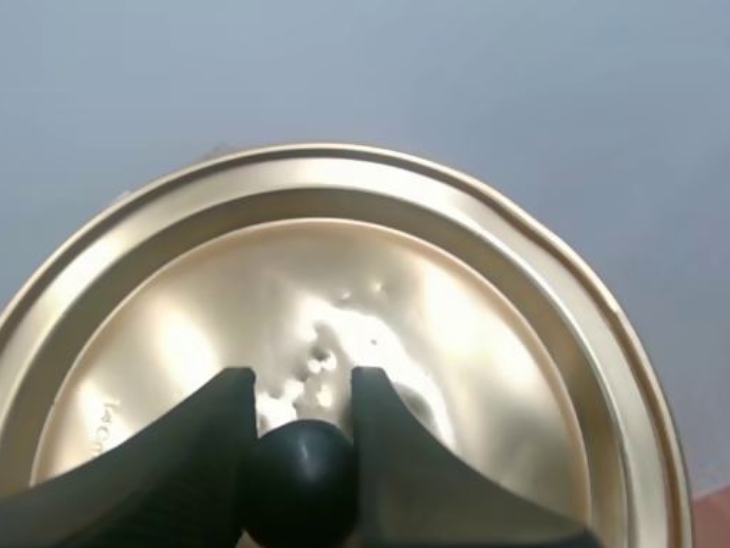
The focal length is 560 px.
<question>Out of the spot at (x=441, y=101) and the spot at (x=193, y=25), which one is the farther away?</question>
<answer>The spot at (x=441, y=101)</answer>
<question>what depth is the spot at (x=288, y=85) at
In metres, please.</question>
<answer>Approximately 0.260 m</answer>
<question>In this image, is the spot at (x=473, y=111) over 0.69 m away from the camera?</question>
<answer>Nope</answer>
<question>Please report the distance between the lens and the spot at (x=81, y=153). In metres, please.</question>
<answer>Approximately 0.246 m</answer>
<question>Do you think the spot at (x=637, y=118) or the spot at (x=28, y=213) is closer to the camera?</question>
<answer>The spot at (x=28, y=213)</answer>
